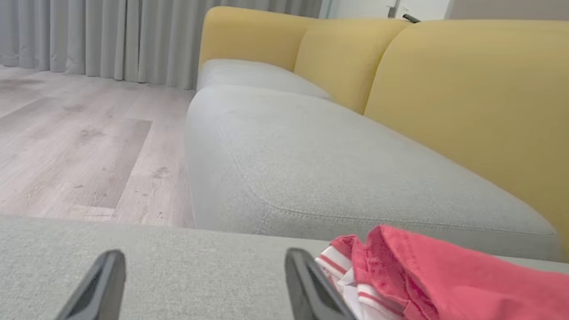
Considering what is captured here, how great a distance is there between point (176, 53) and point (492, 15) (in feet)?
8.155

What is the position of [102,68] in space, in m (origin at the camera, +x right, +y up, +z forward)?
(-1.541, 0.794, 3.355)

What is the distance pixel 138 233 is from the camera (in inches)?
13.72

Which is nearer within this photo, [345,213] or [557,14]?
[345,213]

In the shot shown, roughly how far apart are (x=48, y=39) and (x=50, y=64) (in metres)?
0.193

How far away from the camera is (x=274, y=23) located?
276.1 centimetres

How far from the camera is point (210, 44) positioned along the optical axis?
280.9cm

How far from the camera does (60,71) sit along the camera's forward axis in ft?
10.731

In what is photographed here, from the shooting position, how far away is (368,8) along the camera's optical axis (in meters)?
2.655

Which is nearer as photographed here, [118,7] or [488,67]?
[488,67]

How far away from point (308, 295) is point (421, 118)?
1291 mm

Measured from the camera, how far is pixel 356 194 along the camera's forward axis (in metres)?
0.636

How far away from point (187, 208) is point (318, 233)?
78.8cm

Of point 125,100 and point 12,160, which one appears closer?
point 12,160

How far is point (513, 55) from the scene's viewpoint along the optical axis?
1.026 meters

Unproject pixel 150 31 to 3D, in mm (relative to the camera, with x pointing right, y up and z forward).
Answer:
(-1105, 1065, 3379)

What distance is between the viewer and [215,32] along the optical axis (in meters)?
2.790

